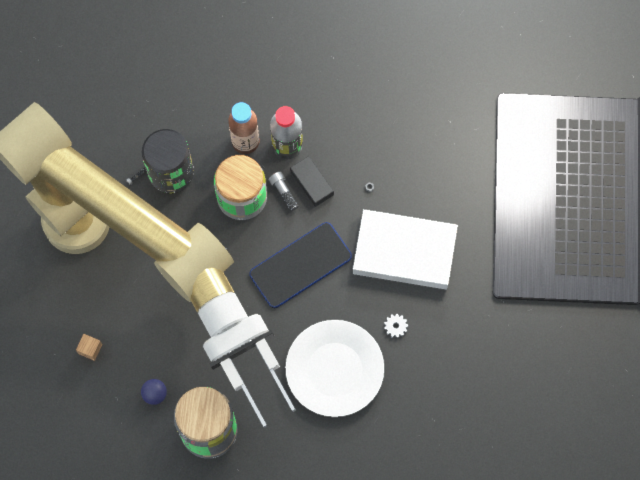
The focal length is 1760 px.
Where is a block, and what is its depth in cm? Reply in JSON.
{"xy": [312, 181], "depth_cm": 282.4}
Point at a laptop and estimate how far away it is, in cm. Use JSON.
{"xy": [567, 199], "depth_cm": 282.4}
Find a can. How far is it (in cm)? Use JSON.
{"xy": [167, 161], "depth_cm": 274.4}
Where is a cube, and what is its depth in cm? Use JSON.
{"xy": [89, 347], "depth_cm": 274.5}
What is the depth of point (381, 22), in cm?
292.5
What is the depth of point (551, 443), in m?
2.73
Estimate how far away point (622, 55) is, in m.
2.91
